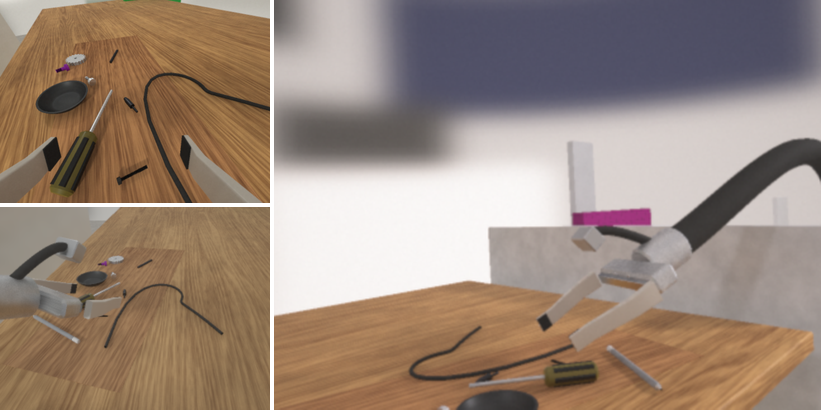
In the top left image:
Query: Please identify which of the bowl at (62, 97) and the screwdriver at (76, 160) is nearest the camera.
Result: The screwdriver.
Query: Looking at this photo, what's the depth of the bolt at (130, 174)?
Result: About 13.1cm.
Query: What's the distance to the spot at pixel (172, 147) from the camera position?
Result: About 15.3cm.
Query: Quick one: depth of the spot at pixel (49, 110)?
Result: About 20.0cm.
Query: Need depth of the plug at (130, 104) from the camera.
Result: About 19.7cm.
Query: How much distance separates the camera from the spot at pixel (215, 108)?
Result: About 19.1cm.
